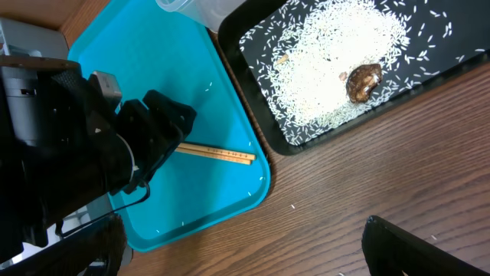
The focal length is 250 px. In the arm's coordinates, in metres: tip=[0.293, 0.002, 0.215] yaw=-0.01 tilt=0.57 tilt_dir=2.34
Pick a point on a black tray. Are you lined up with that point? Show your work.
Black tray: pixel (473, 14)
Going straight down, the gripper lands at: (320, 161)
Offset right in the image ≈ 0.137 m
Offset up in the image ≈ 0.147 m
Image right, in the arm's axes = (cos(yaw), sin(yaw)) = (cos(-0.01), sin(-0.01)) = (1.000, -0.010)
Image up, in the arm's axes = (-sin(yaw), cos(yaw)) = (0.010, 1.000)
Move = offset right × image right + offset up × image up = 0.137 × (1.000, -0.010) + 0.147 × (0.010, 1.000) = (0.138, 0.146) m
Goal = tip + move = (0.293, 0.002) + (0.138, 0.146) = (0.431, 0.148) m
Distance to move = √(0.138² + 0.146²) = 0.201 m
Lined up (within 0.02 m)? 0.201 ≥ 0.02, so no
